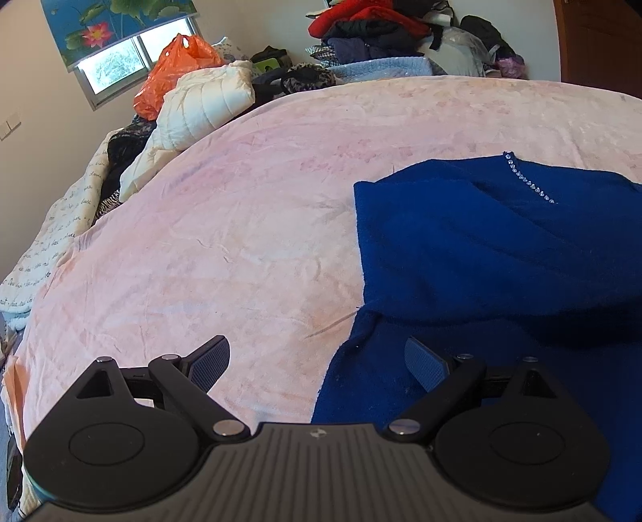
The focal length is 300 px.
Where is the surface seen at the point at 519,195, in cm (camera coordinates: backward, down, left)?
(-21.3, -6.1, -17.7)

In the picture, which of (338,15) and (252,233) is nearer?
(252,233)

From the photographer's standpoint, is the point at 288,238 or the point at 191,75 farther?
the point at 191,75

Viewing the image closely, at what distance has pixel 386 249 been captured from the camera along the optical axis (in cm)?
21.7

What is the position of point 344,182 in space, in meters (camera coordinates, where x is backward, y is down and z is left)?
(-0.308, -0.088, -0.028)

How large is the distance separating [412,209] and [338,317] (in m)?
0.112

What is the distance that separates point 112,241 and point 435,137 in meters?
0.503

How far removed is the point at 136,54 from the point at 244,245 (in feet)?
7.534

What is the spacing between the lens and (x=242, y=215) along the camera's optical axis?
32.2 centimetres

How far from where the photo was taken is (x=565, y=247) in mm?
164

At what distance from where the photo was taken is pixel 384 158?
32.0 centimetres

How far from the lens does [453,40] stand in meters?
1.232

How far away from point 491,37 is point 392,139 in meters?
1.842

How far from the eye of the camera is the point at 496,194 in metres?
0.223

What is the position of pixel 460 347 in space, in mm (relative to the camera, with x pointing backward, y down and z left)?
(-153, 47, -81)

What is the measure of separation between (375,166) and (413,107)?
20.0 centimetres

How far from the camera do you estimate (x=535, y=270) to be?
0.533ft

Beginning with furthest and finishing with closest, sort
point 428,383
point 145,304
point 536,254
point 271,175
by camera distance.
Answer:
point 271,175
point 145,304
point 536,254
point 428,383

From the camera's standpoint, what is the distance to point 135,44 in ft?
4.648

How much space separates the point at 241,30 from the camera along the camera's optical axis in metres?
2.096

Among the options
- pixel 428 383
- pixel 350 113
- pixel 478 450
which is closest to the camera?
pixel 478 450

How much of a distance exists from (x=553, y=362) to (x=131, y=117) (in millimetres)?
2319

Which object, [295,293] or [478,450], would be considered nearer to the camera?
[478,450]
